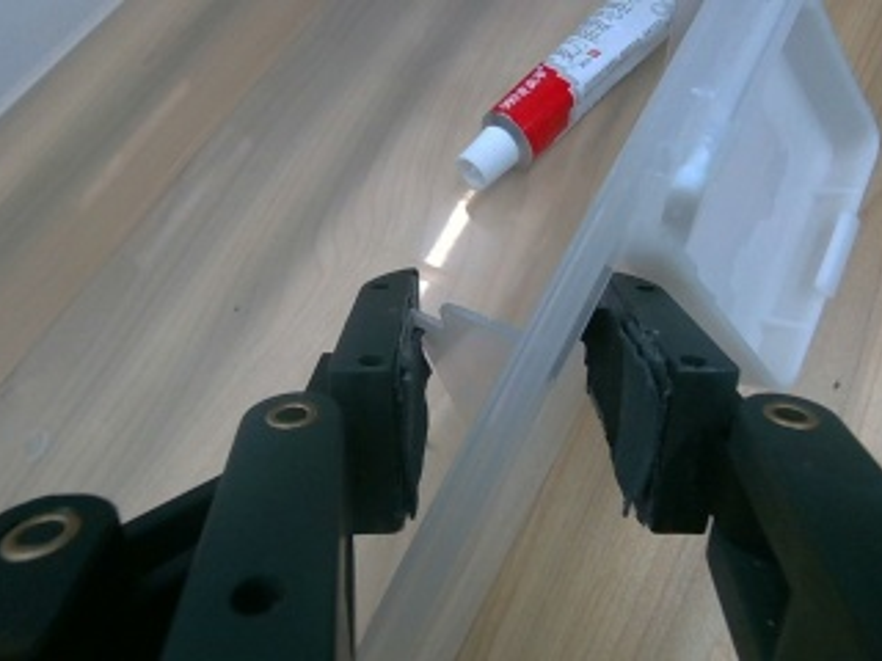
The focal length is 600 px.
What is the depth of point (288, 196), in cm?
21.9
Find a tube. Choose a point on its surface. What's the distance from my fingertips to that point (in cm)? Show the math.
Where the fingertips would meet: at (519, 341), depth ≈ 11.2 cm
Tube: at (558, 92), depth ≈ 19.5 cm
Forward = object depth - fingertip depth = 19.5 - 11.2 = 8.3 cm
Right of the fingertips ≈ 2.0 cm
Down from the fingertips ≈ -8.0 cm
Distance = √(forward² + right² + down²) = √(8.3² + 2.0² + (-8.0)²) = 11.7 cm
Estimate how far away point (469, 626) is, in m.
0.151
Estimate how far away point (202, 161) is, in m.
0.232
